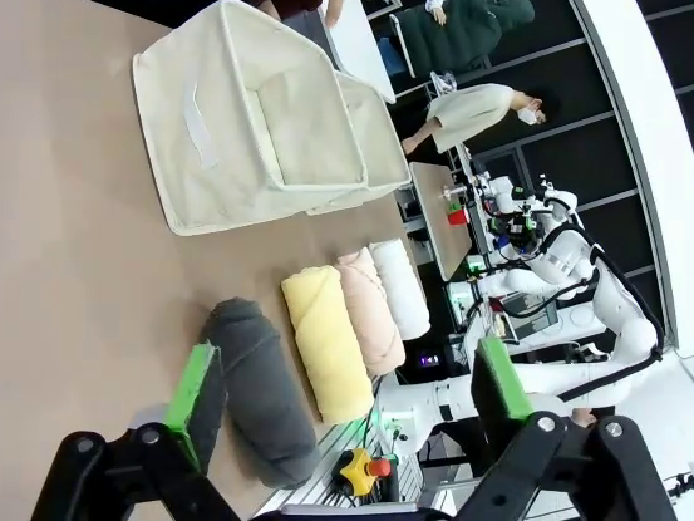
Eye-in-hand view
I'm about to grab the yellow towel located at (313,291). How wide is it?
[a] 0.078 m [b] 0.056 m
[a]
